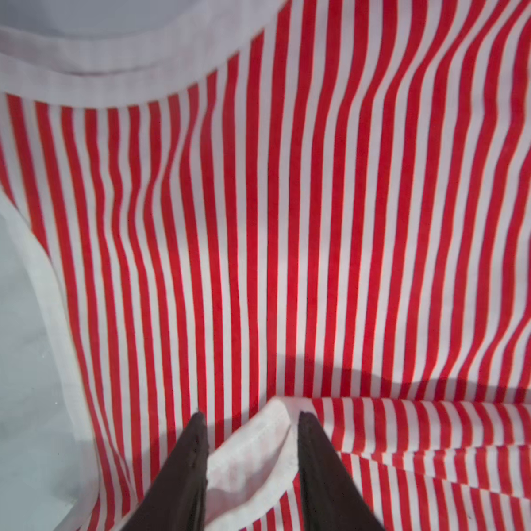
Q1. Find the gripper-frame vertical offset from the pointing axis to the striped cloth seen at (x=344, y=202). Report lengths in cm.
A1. Up by 5.0 cm

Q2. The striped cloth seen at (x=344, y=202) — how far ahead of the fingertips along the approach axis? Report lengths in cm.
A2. 6.8 cm

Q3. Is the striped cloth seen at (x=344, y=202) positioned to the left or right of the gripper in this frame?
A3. Right

